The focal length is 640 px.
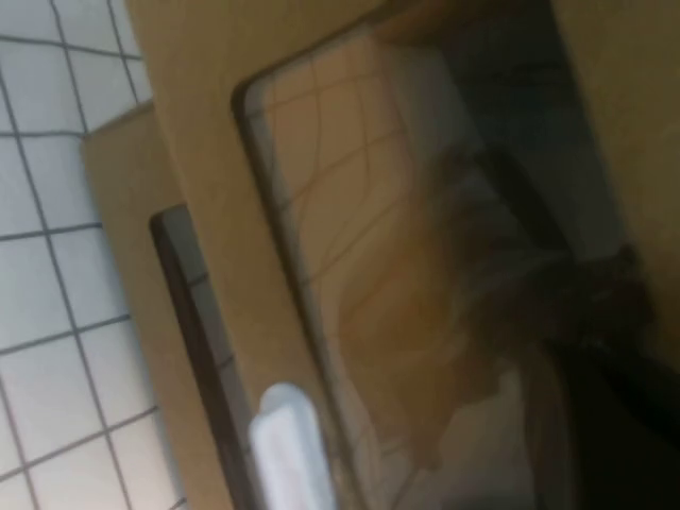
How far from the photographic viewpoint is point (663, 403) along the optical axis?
9.1 cm

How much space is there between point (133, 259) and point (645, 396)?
10.28 inches

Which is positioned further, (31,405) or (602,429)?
(31,405)

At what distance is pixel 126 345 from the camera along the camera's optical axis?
32.7cm

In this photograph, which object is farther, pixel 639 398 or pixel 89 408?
pixel 89 408

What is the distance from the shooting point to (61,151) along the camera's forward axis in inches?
12.98

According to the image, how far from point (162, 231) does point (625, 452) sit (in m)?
0.257

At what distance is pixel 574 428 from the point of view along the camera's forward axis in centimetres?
8.5

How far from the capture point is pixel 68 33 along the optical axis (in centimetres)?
35.6

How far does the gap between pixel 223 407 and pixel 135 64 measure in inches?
8.57

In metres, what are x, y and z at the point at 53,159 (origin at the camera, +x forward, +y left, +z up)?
(0.325, 0.139, 0.051)

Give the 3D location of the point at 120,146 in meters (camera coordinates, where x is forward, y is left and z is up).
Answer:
(0.304, 0.099, 0.055)

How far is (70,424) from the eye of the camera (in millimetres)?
292

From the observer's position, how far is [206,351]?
306 mm

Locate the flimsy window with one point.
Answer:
(351, 265)

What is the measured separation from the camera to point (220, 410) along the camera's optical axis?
1.002ft

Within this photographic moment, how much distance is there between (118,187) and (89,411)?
106 mm
